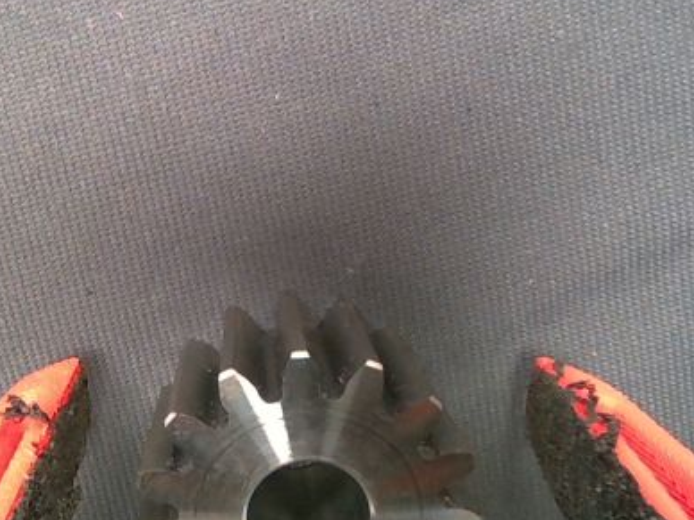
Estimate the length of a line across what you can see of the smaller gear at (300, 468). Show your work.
Actual size ≈ 3.9 cm
Opposite edges: (142, 468), (469, 468)
Size in the image = 469 - 142 = 327 px
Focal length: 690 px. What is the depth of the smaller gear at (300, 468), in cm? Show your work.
Depth = focal length · actual size / size in the image = 690 · 3.9 / 327 = 8.2 cm
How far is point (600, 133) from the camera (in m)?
0.100
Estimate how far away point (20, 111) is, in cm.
9.8
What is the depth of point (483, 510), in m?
0.108
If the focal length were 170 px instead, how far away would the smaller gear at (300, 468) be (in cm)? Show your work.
Depth = focal length · actual size / size in the image = 170 · 3.9 / 327 = 2.0 cm
